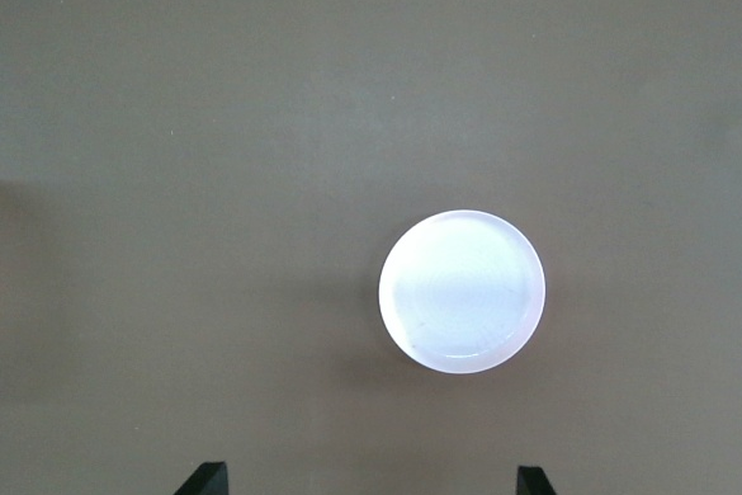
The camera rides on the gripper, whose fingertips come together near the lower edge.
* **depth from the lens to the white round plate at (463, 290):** 561 millimeters
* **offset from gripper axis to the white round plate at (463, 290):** right: 77 millimeters, then up: 24 millimeters
